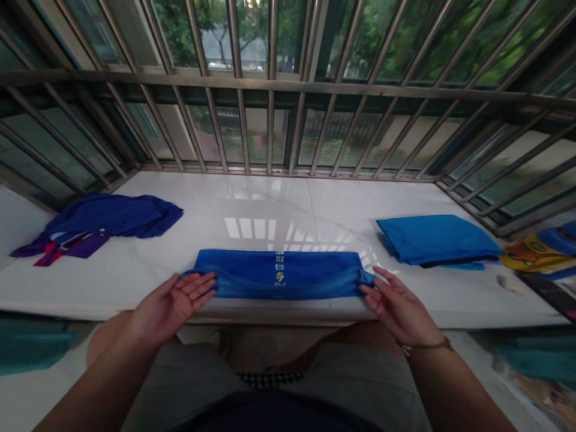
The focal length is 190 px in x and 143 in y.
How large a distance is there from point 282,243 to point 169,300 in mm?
1696

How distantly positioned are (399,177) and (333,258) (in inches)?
27.38

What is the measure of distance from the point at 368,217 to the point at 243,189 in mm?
725

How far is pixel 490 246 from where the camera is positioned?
0.51 meters

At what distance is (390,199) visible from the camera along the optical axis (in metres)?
0.99

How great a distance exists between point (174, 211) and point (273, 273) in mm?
437

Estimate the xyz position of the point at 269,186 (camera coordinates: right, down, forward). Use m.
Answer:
(-0.100, -0.206, 0.953)

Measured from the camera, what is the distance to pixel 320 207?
3.397ft

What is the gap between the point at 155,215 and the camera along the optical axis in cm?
57.5

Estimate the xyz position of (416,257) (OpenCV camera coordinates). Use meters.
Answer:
(0.339, 0.146, 0.521)

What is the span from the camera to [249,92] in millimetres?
591

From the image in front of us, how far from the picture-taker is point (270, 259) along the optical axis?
1.717ft

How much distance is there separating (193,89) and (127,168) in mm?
511

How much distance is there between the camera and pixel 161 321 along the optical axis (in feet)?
1.04

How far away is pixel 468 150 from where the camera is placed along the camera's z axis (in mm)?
817

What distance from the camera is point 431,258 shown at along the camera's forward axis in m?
0.51

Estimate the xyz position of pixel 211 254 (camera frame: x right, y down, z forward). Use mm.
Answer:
(-212, 137, 506)
